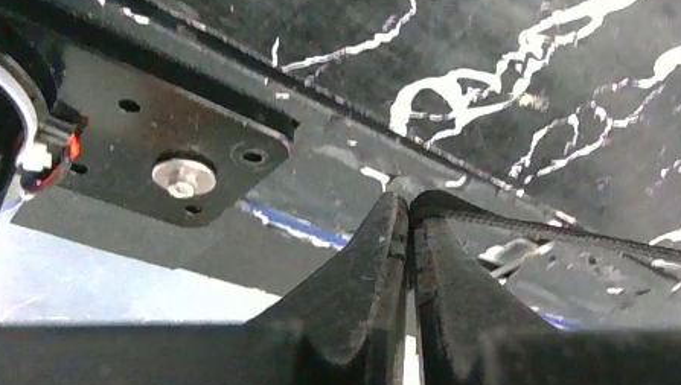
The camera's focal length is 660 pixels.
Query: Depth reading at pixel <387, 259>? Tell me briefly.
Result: Around 0.105 m.
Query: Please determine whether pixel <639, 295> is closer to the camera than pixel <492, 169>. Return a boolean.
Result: False
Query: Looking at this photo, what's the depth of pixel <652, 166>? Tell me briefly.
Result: Estimated at 0.219 m.
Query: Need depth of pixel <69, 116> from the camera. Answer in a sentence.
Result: I'd estimate 0.205 m.
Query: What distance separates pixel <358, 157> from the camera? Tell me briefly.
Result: Approximately 0.226 m.
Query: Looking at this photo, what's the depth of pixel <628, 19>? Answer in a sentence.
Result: I'd estimate 0.165 m.
